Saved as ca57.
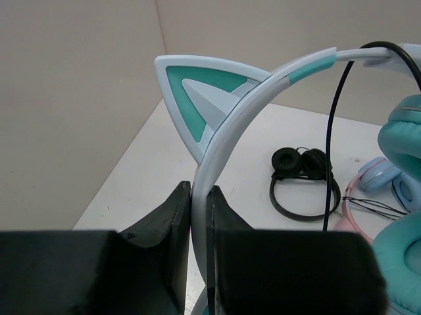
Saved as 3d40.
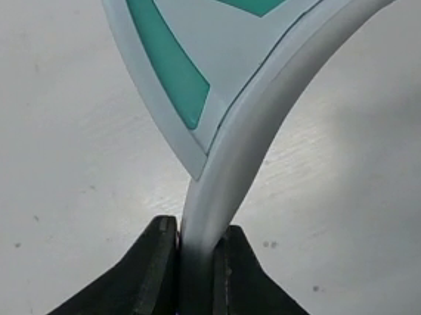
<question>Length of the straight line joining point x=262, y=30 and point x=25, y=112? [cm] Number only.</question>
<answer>35</answer>
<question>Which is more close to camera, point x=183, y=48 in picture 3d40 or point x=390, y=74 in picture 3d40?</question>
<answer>point x=183, y=48 in picture 3d40</answer>
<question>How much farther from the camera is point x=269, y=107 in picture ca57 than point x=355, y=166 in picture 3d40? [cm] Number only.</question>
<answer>40</answer>
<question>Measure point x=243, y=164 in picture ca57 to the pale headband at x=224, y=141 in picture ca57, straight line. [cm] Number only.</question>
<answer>54</answer>
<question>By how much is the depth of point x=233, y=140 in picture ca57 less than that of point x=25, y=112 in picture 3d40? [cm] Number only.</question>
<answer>31</answer>
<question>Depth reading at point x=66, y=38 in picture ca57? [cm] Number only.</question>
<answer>43</answer>
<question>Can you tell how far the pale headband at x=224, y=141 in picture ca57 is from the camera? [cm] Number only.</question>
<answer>11</answer>
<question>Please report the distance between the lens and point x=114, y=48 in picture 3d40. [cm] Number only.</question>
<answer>41</answer>
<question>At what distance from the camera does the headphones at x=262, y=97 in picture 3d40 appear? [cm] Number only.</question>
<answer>11</answer>
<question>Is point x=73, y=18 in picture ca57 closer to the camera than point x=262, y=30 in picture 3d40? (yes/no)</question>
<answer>no</answer>
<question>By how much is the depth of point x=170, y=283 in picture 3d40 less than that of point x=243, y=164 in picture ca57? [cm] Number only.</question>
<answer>53</answer>
